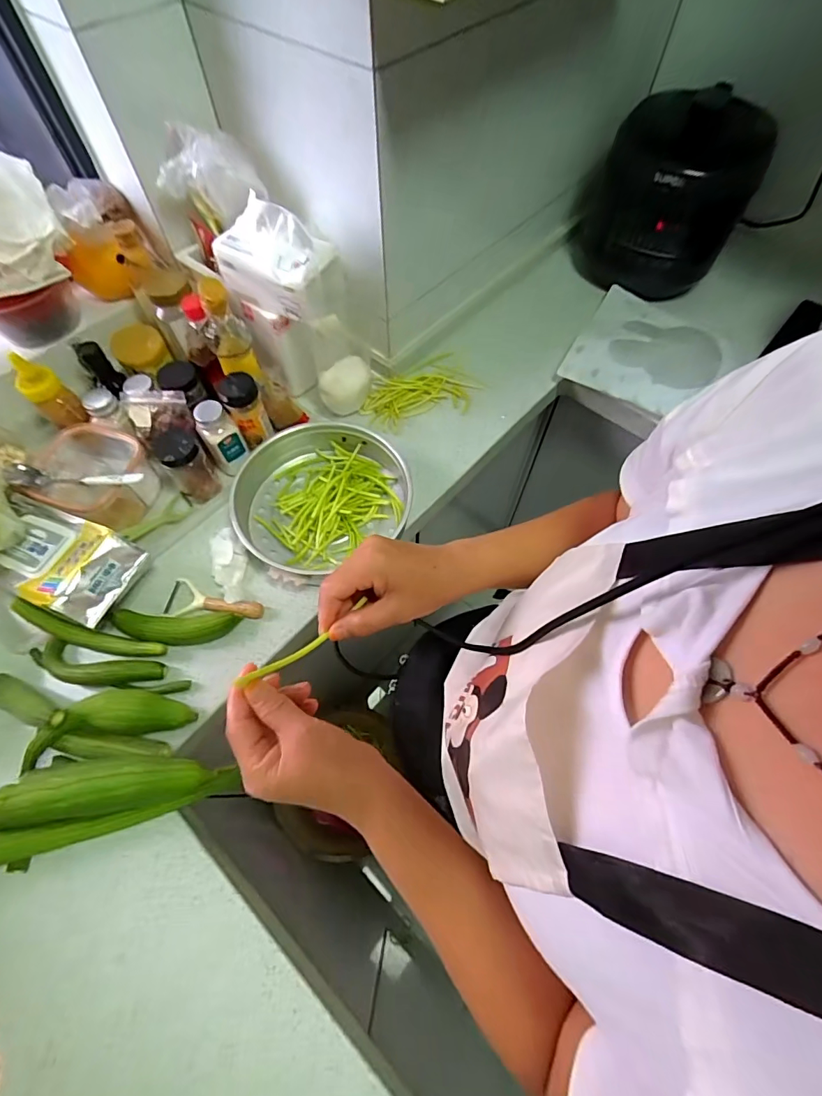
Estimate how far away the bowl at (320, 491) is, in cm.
69.7
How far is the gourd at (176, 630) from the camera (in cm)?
61.7
